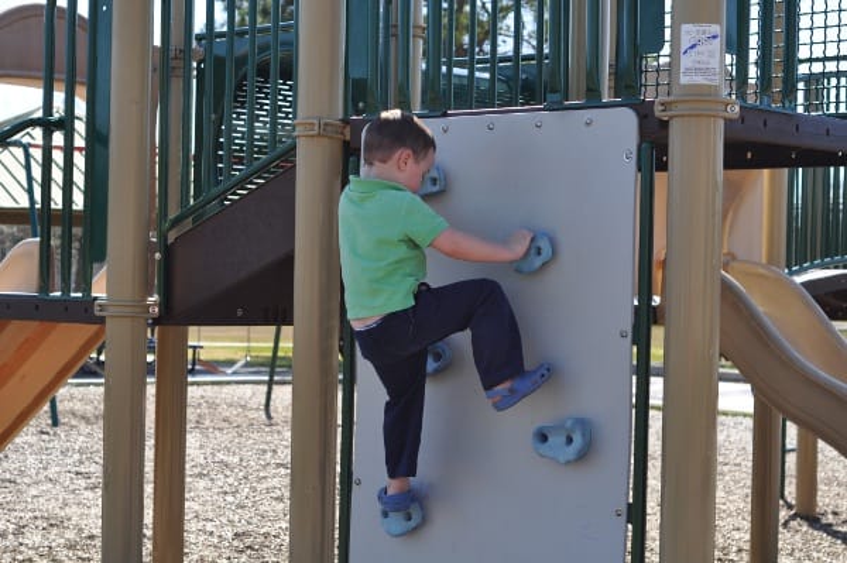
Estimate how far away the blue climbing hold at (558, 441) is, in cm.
325.0
